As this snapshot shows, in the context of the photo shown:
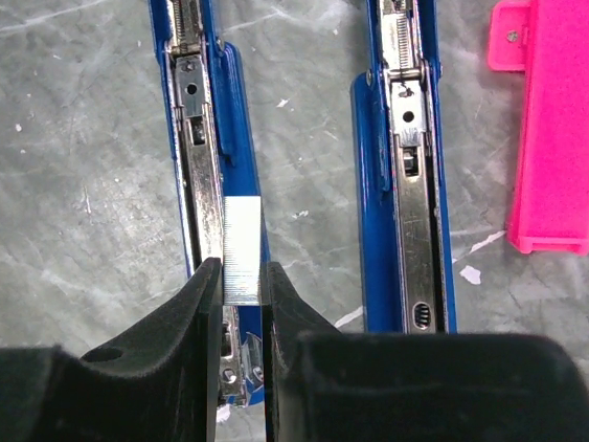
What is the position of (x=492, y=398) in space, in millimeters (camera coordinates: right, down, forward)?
(14, 12, 32)

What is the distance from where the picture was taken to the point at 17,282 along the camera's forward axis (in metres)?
0.203

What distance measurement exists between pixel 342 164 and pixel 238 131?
0.045 metres

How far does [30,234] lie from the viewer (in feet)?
0.658

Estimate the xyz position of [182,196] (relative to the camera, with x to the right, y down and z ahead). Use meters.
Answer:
(-0.043, -0.009, 0.171)

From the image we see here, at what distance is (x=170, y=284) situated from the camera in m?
0.199

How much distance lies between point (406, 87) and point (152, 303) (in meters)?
0.138

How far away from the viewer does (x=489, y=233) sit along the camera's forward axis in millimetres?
190

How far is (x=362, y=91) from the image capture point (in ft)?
0.590

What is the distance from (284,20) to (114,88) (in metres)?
0.079

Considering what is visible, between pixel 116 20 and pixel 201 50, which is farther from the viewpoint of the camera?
pixel 116 20

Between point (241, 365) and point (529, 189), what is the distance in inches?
4.99

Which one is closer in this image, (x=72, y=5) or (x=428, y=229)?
(x=428, y=229)

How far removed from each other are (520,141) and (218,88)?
11.7 cm

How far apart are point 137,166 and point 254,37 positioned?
0.075 metres

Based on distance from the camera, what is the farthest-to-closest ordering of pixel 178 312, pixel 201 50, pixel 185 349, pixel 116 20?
pixel 116 20, pixel 201 50, pixel 178 312, pixel 185 349

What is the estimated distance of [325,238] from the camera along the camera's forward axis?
0.636 ft

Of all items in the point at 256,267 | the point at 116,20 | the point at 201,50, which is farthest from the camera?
the point at 116,20

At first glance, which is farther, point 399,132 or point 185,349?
point 399,132

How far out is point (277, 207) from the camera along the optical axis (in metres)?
0.194

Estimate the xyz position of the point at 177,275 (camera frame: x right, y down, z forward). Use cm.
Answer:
(-5.2, 2.4, 19.9)

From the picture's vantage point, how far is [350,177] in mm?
191

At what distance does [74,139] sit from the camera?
0.196m
